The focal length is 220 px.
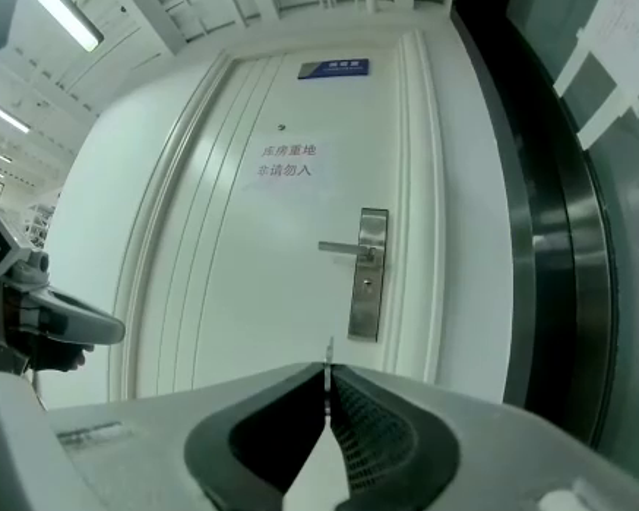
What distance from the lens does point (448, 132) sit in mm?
533

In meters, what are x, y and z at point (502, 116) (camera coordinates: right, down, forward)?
(0.518, -0.397, 0.447)

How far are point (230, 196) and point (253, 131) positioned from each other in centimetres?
27.7

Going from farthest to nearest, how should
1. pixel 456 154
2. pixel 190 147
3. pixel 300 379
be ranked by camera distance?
1. pixel 190 147
2. pixel 456 154
3. pixel 300 379

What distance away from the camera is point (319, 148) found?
650mm

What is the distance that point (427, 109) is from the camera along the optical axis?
0.55 metres

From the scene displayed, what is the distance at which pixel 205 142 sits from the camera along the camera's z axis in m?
0.79

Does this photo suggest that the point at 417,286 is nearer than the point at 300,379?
No

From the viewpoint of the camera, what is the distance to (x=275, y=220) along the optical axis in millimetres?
625

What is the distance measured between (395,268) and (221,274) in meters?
0.49

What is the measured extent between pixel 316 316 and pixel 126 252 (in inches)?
28.95

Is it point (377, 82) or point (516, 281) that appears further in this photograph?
point (377, 82)

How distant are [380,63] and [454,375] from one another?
1.08 metres

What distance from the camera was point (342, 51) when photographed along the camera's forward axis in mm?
763

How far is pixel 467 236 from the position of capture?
0.46 meters

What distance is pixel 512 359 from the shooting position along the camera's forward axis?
0.36 meters

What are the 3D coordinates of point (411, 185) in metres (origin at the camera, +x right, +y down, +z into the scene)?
(0.234, -0.179, 0.519)

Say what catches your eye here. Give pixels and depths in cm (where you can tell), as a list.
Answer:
- key (329, 349)
- blue plaque (335, 68): 73.8 cm
- lock plate (370, 271): 52.3 cm
